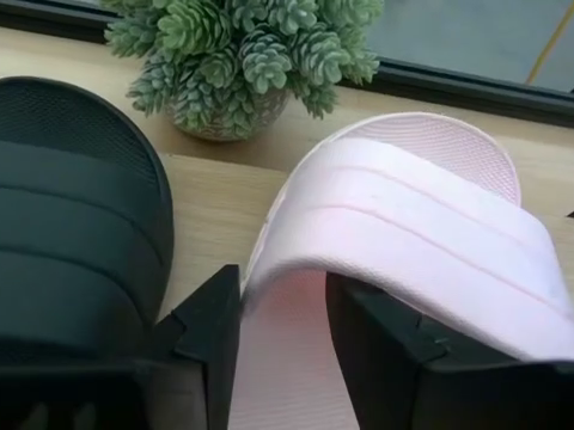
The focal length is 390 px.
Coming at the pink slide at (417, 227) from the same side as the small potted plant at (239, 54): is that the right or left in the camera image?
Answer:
left
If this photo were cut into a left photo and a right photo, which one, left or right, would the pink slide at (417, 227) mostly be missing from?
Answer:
left
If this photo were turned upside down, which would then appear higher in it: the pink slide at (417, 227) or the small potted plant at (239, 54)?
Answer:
the pink slide
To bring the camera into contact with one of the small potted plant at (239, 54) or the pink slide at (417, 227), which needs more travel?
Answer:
the small potted plant
